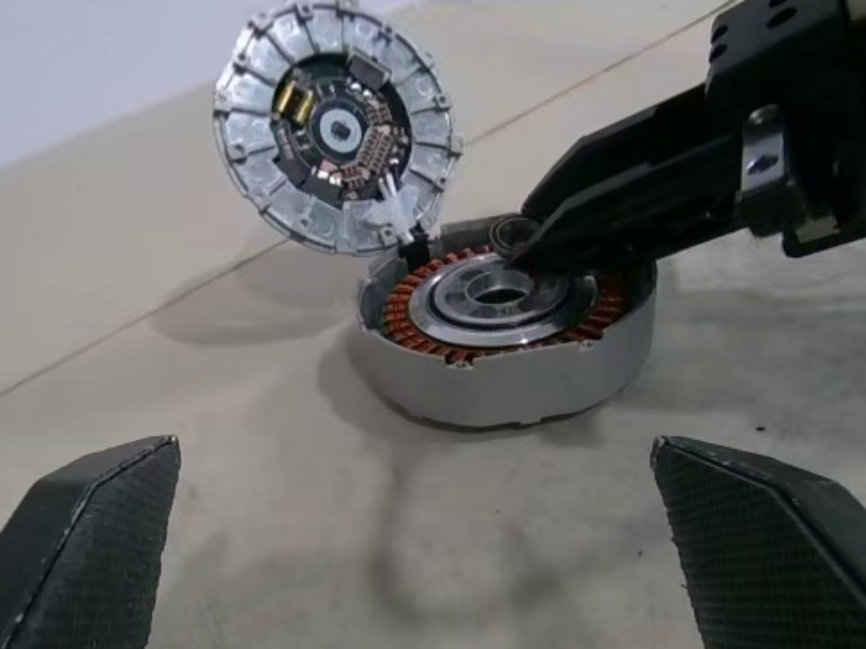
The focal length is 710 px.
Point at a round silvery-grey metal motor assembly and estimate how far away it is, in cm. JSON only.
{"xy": [339, 140], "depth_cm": 23.3}
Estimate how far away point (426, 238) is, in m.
0.254
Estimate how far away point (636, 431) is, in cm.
21.6
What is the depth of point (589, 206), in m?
0.206
